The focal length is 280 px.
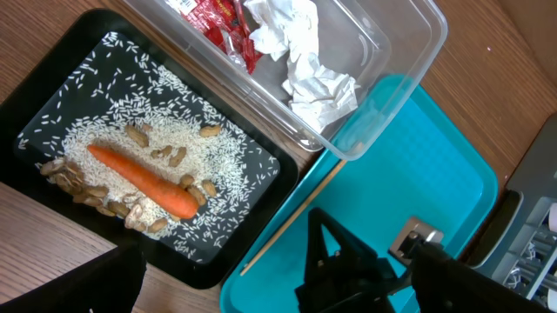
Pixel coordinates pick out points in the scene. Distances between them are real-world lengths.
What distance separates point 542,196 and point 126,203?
0.601 metres

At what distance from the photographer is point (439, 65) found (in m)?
0.422

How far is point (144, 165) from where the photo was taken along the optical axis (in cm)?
31.3

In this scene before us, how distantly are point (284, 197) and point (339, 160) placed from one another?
0.313 ft

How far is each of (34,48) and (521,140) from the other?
2.321 feet

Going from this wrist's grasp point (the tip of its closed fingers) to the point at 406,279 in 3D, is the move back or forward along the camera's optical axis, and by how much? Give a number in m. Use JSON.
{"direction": "forward", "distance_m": 0.129}

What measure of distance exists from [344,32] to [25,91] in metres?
0.356

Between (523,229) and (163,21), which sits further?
(523,229)

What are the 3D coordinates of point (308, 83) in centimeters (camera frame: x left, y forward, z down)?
(-3.3, 32.7, -8.6)

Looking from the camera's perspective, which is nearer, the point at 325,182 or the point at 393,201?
the point at 325,182

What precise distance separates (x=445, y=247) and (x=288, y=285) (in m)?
0.277

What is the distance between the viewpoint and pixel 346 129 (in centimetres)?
36.7

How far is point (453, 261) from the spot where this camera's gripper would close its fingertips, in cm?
5.3

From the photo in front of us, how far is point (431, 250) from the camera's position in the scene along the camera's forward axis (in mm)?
88

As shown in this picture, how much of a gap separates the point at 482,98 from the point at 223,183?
43.2 centimetres

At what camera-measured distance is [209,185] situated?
340 mm

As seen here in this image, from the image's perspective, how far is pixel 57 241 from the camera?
0.307 metres

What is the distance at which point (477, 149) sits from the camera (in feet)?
1.525

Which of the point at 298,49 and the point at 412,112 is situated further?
the point at 412,112

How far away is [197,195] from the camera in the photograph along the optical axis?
33.3 cm

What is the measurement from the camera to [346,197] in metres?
0.402

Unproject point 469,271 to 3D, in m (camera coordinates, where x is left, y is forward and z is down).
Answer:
(-0.050, 0.073, 0.030)

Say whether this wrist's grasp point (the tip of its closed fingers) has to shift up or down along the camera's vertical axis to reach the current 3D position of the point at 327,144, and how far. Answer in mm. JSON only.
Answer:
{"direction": "up", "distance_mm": 46}

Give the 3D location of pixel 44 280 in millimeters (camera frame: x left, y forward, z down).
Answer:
(259, 309, 136)

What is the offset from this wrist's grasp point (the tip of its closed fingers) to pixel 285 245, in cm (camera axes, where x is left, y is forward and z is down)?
(-0.8, 28.9, 8.6)

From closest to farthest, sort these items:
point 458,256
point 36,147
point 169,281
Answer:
point 36,147 → point 169,281 → point 458,256

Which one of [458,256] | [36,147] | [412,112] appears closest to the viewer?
[36,147]
